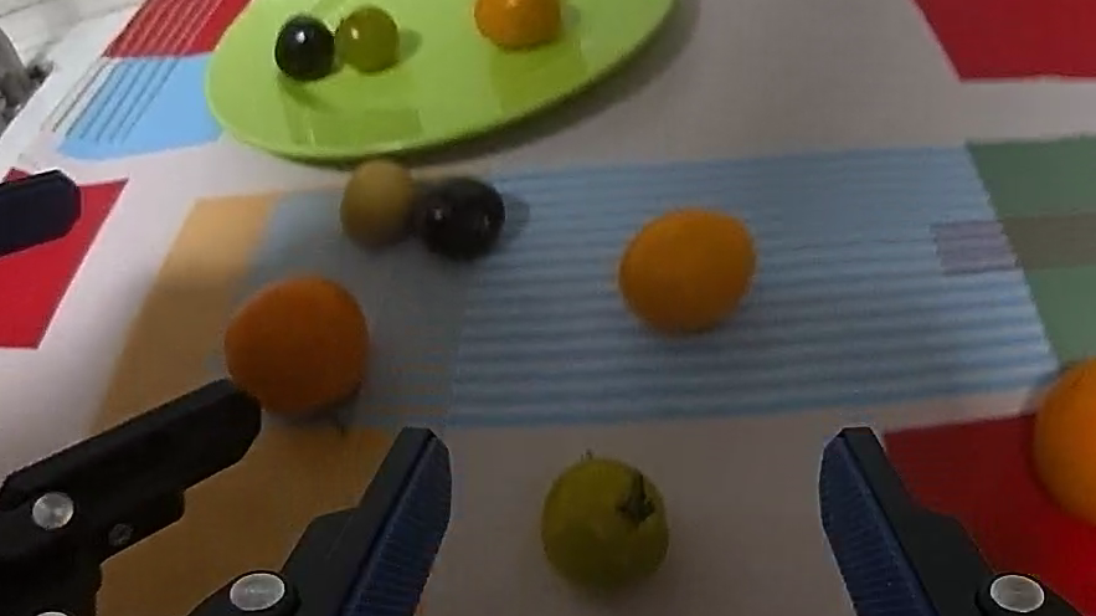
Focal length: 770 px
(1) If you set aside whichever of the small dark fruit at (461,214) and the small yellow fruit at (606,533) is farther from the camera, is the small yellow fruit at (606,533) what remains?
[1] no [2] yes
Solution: [2]
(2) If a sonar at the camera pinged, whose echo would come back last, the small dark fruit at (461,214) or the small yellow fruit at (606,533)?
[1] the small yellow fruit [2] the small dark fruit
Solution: [2]
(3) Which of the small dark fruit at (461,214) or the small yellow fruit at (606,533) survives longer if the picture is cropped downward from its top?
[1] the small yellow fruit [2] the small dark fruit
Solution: [1]
